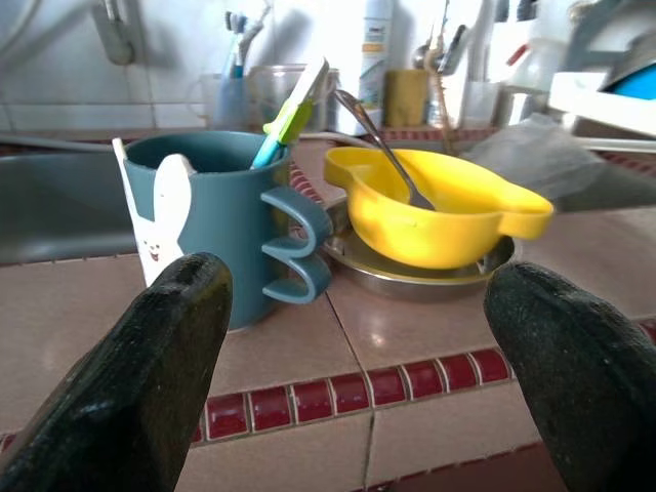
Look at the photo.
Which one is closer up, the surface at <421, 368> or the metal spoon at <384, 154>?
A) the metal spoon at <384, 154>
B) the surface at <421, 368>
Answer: B)
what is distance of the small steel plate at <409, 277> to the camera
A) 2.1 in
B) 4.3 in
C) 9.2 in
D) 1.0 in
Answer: C)
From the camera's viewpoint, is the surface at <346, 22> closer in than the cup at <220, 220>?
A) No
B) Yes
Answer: A)
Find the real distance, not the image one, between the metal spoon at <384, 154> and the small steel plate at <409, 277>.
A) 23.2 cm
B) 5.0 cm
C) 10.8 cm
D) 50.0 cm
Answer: C)
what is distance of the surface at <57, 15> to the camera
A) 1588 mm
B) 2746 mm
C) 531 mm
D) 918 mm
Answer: C)
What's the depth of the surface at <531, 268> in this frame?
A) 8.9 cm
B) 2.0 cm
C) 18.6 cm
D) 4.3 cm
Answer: A)
